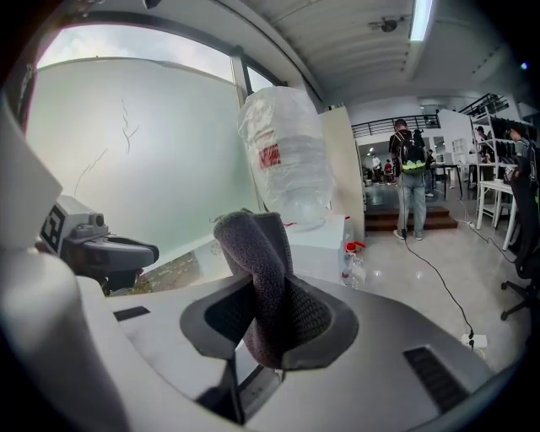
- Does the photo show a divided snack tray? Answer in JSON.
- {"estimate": false}
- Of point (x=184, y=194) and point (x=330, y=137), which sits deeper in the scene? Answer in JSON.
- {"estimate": "point (x=330, y=137)"}
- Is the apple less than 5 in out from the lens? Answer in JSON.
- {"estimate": null}
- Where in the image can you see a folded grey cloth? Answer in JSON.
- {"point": [256, 261]}
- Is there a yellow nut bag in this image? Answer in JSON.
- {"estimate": false}
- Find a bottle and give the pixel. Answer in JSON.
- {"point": [283, 160]}
